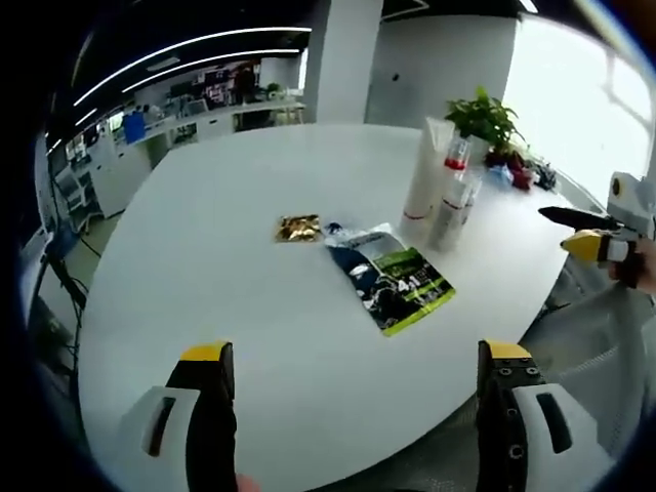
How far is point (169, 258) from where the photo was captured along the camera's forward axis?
25.1 cm

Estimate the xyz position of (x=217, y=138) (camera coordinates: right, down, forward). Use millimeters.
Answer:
(-610, -524, 767)

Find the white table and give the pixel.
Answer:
[205,246]

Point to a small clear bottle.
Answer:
(450, 210)

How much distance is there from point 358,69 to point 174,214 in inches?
112.11

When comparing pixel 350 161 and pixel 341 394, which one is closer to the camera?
pixel 341 394

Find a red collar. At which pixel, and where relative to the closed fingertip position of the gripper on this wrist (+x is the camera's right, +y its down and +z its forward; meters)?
[455,164], offset (0.165, -0.184, 0.160)

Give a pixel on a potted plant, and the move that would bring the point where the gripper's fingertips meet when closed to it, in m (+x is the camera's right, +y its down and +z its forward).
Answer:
(484,118), offset (0.591, -0.634, 0.551)

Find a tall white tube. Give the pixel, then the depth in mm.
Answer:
(421, 170), 275 mm

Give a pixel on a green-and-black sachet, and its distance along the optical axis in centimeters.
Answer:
[392, 278], 27.1 centimeters

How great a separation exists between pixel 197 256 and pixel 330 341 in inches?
9.00

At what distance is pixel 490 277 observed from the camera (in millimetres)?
294

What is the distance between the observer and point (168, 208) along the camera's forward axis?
343mm

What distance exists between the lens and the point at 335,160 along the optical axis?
0.57 m

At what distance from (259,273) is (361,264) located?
13.2cm

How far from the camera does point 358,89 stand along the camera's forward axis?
2252 millimetres

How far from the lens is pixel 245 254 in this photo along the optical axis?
0.911 ft

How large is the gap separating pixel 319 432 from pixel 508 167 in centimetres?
108.4

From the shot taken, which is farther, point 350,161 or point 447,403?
point 350,161

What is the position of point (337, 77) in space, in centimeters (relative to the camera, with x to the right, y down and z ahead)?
(-14.4, -214.9, 202.7)

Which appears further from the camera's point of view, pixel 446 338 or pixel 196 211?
pixel 196 211

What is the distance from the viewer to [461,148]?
10.73 inches

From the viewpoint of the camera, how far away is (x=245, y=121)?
248.3 cm
